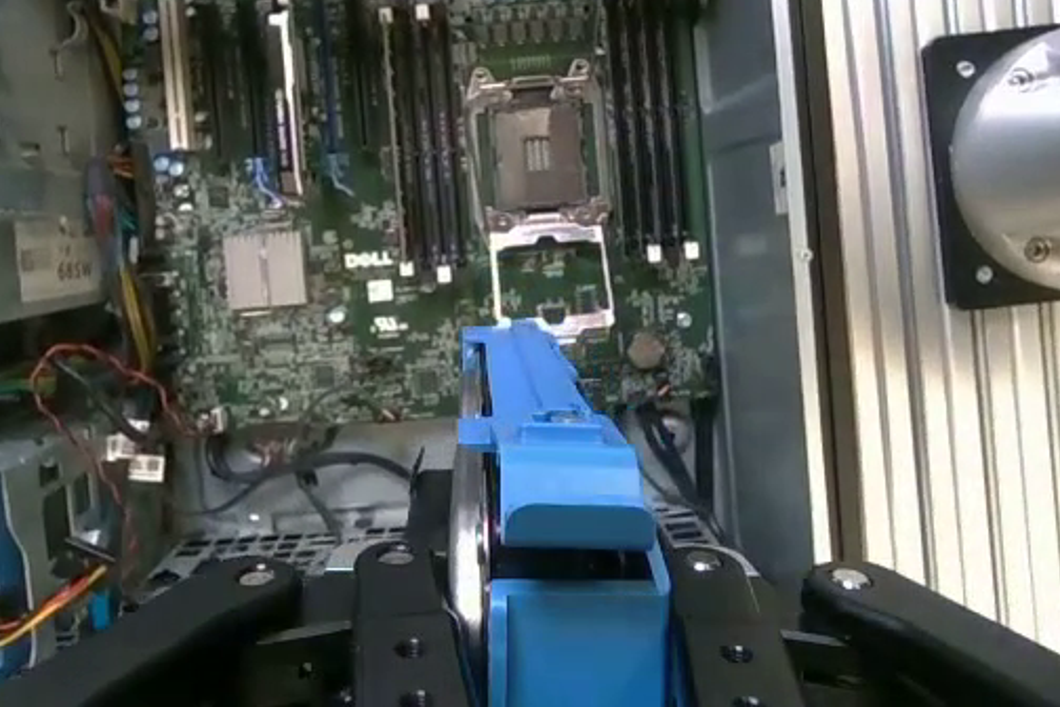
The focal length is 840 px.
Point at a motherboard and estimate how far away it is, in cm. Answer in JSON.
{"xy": [419, 177], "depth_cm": 46.9}
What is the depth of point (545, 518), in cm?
10.3
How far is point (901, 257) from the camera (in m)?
0.495
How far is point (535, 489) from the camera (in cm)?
10.5
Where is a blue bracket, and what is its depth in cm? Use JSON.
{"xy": [556, 537], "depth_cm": 10.4}
